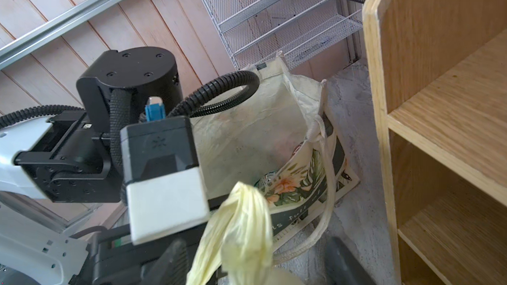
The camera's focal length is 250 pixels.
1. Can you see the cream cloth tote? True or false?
true
